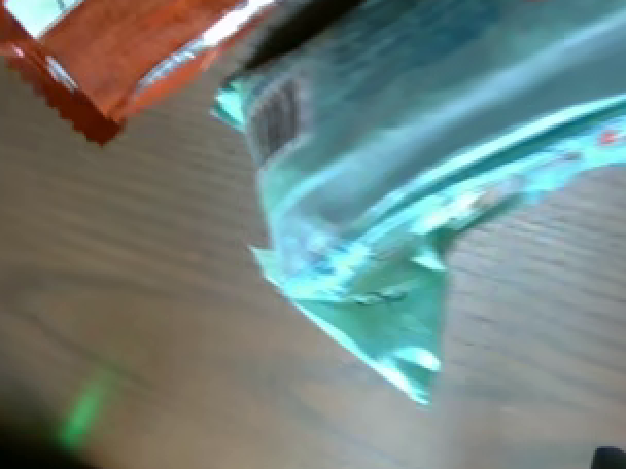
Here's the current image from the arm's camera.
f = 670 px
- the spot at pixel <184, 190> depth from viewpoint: 19 cm
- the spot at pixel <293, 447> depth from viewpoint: 27 cm
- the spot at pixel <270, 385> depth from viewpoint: 24 cm
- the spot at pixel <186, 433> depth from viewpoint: 29 cm
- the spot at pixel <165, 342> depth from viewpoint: 25 cm
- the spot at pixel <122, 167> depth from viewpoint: 19 cm
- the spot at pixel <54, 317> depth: 26 cm
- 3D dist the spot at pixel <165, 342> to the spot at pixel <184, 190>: 8 cm
